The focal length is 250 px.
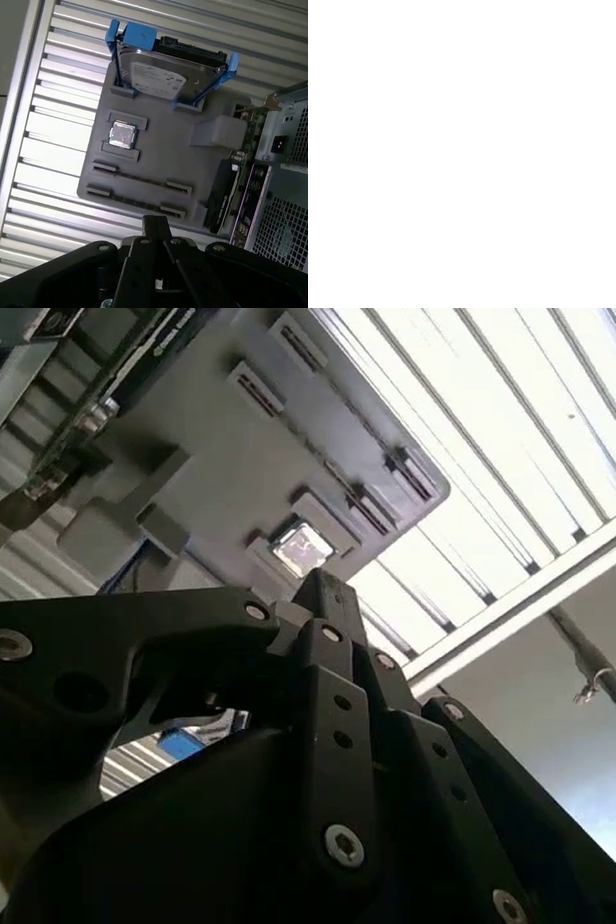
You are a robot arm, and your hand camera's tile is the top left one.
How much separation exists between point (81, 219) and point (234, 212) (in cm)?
23.2

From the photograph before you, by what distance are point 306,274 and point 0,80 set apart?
50.75 inches

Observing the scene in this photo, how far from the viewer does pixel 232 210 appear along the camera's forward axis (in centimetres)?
39.2

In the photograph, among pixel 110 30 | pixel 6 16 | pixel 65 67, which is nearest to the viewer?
pixel 110 30

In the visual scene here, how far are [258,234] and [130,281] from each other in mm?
286

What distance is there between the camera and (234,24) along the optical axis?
0.380m

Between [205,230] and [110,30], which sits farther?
[205,230]

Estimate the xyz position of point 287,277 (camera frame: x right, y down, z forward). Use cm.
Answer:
(4.7, 4.3, 9.1)

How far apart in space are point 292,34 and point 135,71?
267 mm

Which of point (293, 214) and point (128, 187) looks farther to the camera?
point (128, 187)

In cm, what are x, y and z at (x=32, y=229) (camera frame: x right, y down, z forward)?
(-18.4, 11.4, 36.9)

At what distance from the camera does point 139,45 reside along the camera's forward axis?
0.214 m

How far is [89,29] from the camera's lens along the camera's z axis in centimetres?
36.4

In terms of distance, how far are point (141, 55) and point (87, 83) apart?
0.165 meters

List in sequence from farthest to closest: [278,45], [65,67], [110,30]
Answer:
[278,45]
[65,67]
[110,30]

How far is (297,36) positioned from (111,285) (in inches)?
16.92

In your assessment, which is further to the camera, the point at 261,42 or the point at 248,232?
the point at 261,42

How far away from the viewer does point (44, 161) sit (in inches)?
14.40

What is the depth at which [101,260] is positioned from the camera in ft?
0.336

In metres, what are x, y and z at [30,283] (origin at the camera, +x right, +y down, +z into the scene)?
(-0.042, 0.044, 0.082)

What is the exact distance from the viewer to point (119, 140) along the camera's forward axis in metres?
0.354

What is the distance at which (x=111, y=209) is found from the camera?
1.239ft

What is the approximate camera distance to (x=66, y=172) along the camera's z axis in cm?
36.9
